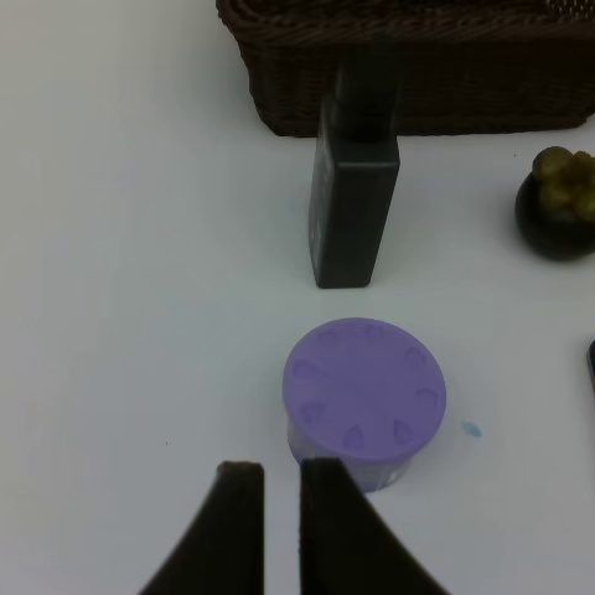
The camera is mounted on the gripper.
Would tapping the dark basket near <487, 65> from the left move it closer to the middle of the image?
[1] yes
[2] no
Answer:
[2] no
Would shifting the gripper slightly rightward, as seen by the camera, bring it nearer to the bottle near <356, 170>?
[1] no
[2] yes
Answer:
[2] yes
